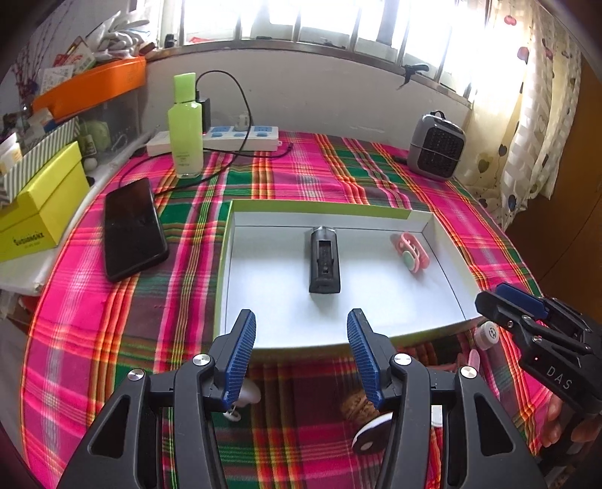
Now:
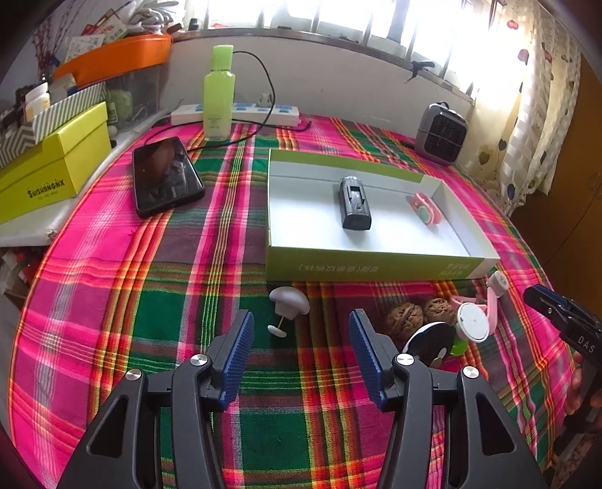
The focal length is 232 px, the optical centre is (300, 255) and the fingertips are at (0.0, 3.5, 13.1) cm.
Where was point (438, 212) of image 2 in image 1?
[426, 255]
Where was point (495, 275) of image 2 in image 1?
[485, 326]
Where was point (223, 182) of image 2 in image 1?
[188, 237]
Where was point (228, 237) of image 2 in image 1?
[189, 310]
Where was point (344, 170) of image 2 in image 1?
[317, 215]
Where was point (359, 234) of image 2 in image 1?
[327, 298]
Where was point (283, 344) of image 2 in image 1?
[239, 425]
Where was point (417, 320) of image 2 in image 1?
[373, 410]
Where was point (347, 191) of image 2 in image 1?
[316, 248]
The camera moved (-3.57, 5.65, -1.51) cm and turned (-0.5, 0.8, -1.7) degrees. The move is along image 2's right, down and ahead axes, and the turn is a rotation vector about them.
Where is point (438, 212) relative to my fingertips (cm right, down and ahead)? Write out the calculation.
Match in image 1: (426, 255)
Lens distortion: too large to triangulate
Depth by eye ≈ 24.7 cm
Right of the camera ≈ 17.1 cm
Down from the camera ≈ -5.4 cm
From the fingertips = (right, down, depth) - fingertips = (17.1, -5.4, 24.7) - (0.0, 3.5, 13.1) = (17.1, -8.9, 11.6) cm
Between the fingers? no
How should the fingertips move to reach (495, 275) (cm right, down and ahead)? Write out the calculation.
Match in image 1: (485, 326)
Lens distortion: too large to triangulate
Depth by eye ≈ 19.2 cm
Right of the camera ≈ 21.9 cm
Down from the camera ≈ 2.2 cm
From the fingertips = (right, down, depth) - fingertips = (21.9, 2.2, 19.2) - (0.0, 3.5, 13.1) = (21.9, -1.3, 6.1) cm
Between the fingers? no
